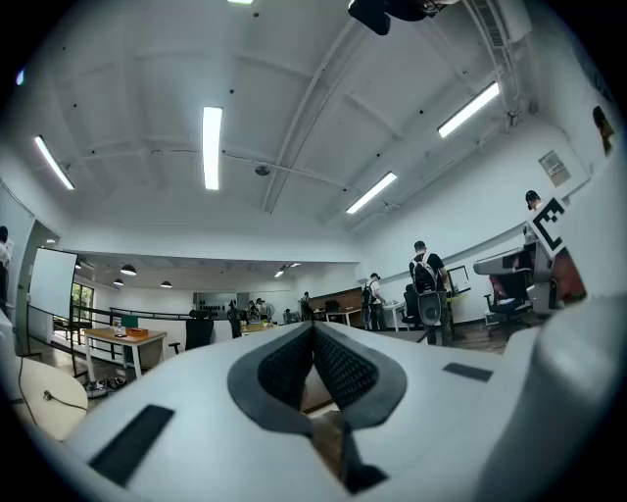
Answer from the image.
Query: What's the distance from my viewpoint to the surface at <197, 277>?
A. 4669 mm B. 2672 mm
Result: A
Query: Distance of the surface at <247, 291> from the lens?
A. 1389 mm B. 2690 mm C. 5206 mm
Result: C
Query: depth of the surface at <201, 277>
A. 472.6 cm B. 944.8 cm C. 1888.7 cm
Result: A
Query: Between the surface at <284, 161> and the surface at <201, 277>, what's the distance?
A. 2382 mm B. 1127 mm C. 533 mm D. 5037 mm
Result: D
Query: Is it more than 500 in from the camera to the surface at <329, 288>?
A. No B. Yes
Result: A
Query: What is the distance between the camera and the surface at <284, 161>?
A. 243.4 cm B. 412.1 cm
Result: A
